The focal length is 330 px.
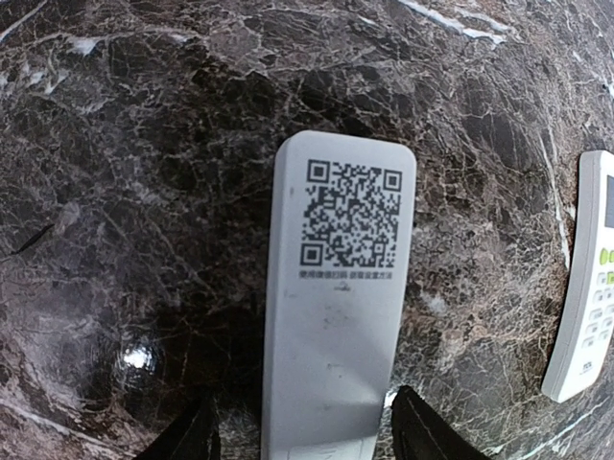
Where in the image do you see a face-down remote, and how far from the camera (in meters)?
[336, 307], 0.075 meters

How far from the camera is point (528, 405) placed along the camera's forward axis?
13.8cm

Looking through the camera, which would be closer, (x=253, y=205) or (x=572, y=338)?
(x=253, y=205)

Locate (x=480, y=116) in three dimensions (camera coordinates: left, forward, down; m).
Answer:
(-0.070, 0.109, -0.045)

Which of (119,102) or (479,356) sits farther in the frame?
(479,356)

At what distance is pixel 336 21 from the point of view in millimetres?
94

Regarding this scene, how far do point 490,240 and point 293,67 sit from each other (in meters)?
0.097

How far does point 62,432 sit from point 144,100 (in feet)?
0.405

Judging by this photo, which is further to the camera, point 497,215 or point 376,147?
point 497,215

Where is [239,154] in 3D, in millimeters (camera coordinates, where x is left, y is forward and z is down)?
(17, 92, -22)

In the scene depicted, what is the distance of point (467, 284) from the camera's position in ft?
0.377

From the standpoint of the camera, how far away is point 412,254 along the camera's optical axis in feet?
0.353

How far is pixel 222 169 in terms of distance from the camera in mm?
91

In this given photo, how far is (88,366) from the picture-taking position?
87mm

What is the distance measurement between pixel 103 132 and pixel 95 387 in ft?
0.273

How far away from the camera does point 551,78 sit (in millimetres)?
119

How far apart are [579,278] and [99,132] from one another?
0.697 ft

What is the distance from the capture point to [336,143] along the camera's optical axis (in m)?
0.073
